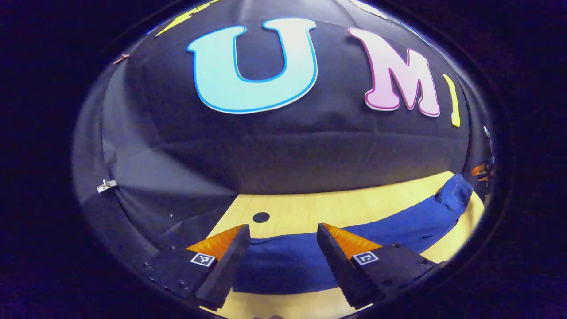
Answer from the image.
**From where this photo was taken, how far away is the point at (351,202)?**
About 39.6 cm

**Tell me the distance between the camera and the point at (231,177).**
About 45.3 cm

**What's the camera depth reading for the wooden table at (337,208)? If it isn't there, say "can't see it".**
About 38.7 cm

